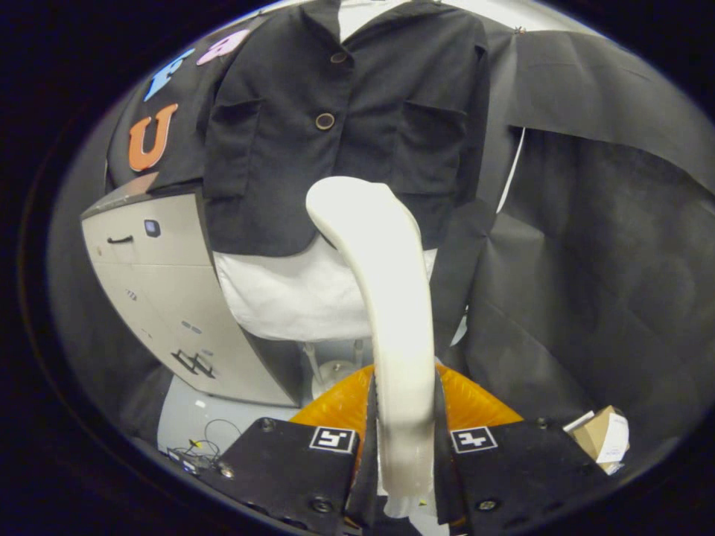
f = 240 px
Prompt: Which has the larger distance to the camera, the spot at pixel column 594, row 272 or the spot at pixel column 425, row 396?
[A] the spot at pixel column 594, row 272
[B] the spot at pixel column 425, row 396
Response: A

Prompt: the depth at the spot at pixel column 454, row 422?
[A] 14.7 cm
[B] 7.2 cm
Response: B

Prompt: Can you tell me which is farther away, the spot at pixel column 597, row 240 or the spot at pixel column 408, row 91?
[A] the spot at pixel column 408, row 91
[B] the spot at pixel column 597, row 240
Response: B

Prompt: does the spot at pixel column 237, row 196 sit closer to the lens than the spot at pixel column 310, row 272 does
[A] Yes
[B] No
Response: A

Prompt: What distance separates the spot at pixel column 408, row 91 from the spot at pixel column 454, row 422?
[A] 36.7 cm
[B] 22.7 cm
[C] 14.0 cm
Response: A

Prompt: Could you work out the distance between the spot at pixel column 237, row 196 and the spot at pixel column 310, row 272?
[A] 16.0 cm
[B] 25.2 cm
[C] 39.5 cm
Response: A

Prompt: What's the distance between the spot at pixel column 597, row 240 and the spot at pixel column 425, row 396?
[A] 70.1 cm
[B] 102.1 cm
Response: A

